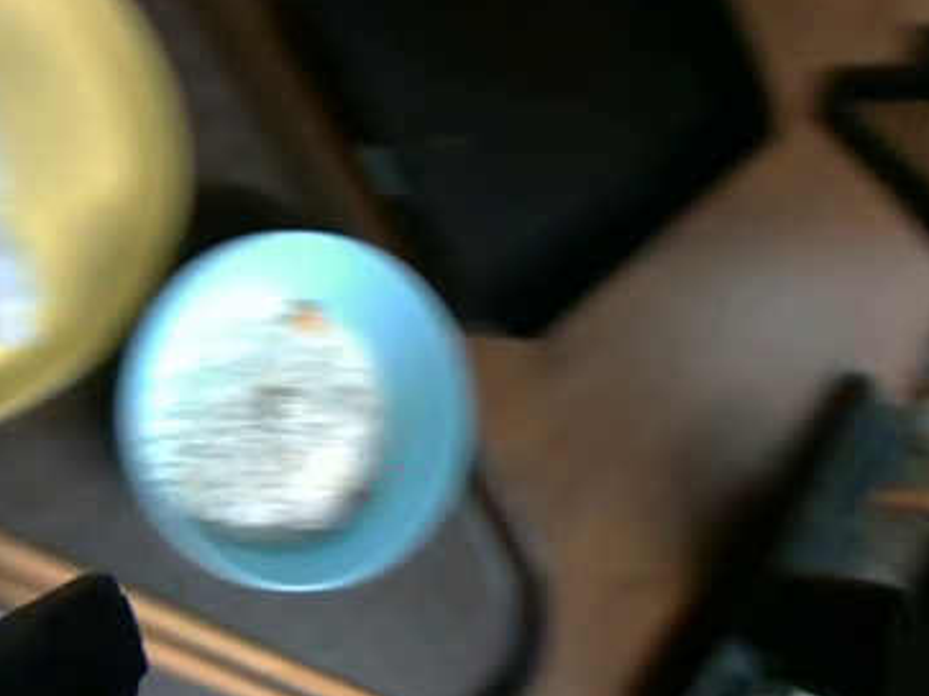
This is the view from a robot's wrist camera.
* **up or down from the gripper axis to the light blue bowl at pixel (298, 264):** down
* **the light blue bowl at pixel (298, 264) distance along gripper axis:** 20.6 cm
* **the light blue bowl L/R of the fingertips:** left
